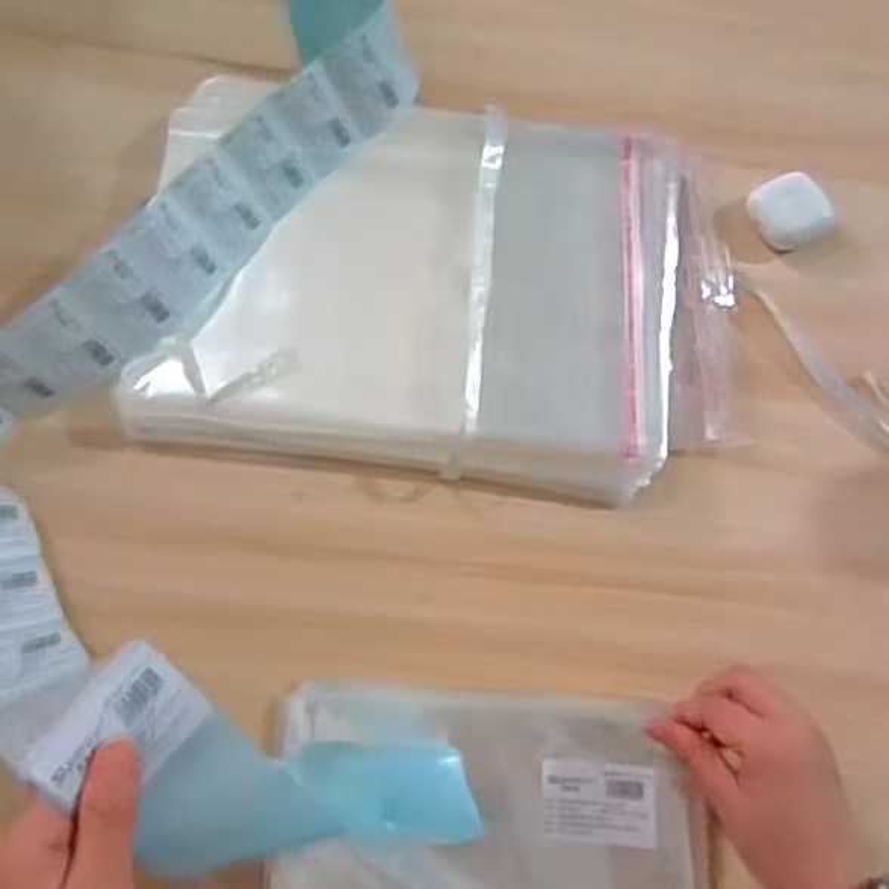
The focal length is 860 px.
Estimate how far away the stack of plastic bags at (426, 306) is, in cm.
54.6
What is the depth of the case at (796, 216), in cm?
57.5
